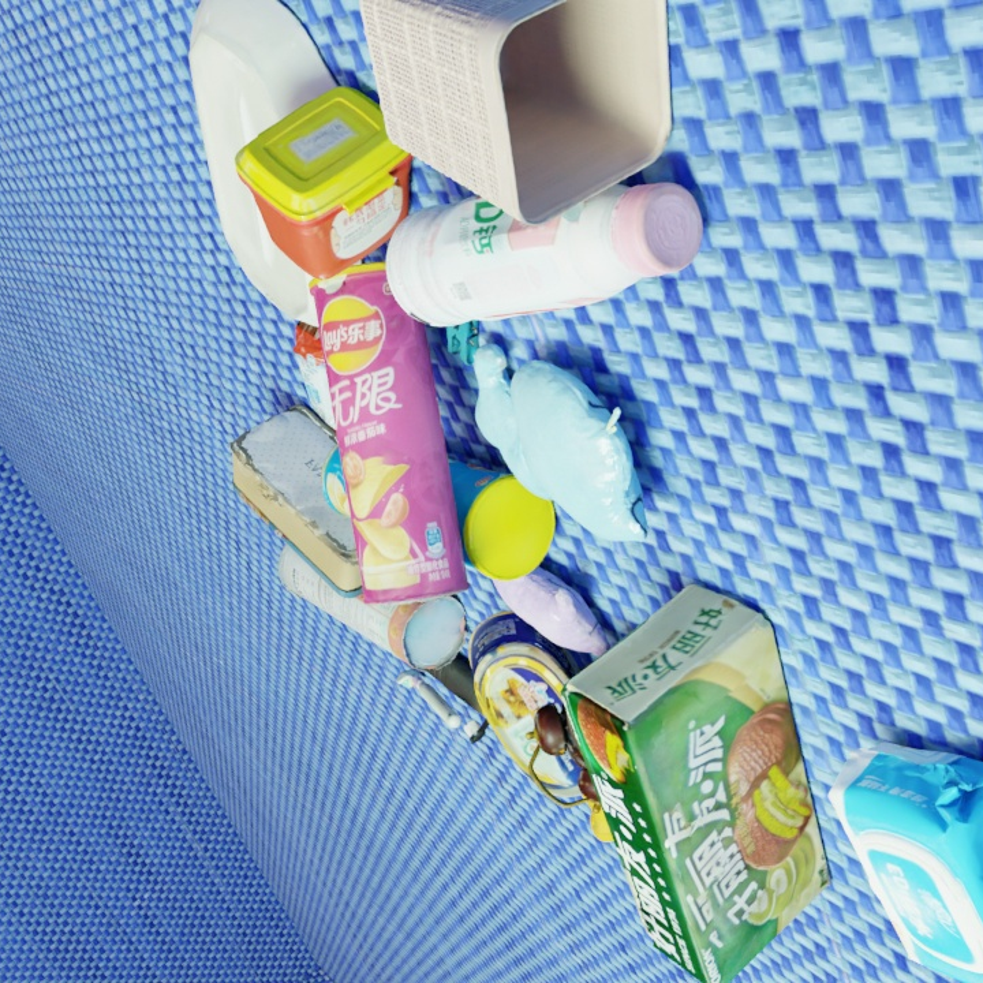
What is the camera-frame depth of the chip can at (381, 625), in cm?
114.2
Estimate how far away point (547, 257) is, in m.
0.599
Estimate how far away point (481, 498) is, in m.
0.873
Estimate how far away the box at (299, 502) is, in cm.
106.1
